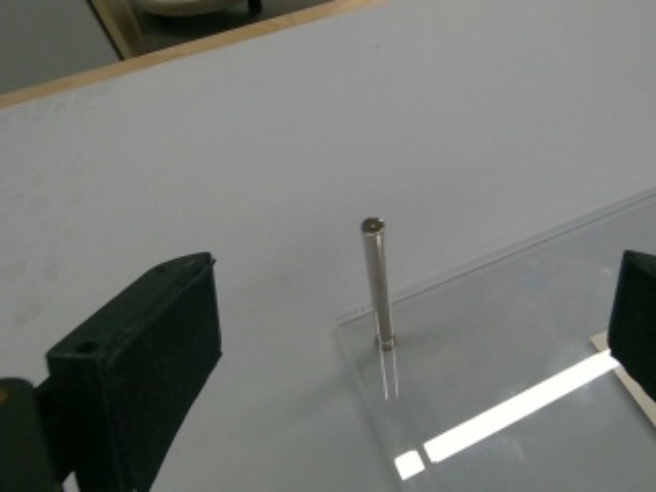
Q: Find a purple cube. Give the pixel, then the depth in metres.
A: Not in this picture.
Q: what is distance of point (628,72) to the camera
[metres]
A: 0.246
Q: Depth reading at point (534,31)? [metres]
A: 0.284
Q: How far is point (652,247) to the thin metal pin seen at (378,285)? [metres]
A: 0.125
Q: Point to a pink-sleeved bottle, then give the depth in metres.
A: Not in the image.
